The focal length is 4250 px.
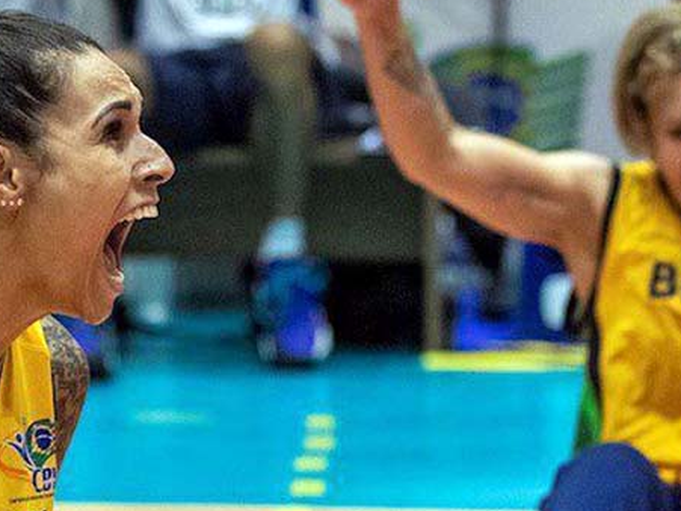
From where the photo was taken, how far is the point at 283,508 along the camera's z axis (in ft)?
30.6

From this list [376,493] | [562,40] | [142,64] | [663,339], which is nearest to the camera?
[663,339]

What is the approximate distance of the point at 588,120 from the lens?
626 inches

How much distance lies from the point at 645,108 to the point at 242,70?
6523mm

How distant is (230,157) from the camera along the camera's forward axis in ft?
46.3

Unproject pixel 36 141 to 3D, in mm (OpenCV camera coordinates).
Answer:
(-306, -115, 4285)

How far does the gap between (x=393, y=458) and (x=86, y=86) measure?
639 cm

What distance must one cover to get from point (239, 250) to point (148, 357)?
585mm

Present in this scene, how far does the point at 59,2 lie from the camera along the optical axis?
1400 cm

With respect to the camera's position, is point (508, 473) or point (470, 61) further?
point (470, 61)

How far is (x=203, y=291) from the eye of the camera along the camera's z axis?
18.3 metres

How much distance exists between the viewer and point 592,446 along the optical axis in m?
6.66

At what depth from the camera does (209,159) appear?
46.2ft

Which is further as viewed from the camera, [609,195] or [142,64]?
[142,64]

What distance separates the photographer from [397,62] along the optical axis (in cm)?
701

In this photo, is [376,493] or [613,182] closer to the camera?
[613,182]

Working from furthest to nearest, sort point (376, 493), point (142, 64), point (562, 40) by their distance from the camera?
point (562, 40), point (142, 64), point (376, 493)

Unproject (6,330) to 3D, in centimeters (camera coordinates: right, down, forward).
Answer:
(-34, 8, 439)

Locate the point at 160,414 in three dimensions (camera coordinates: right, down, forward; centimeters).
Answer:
(-51, 45, 1193)

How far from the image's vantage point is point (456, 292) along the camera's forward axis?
15.9 metres

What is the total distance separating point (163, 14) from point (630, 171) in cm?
687

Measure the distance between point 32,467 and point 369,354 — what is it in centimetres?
1004

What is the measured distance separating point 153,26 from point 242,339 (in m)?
1.74
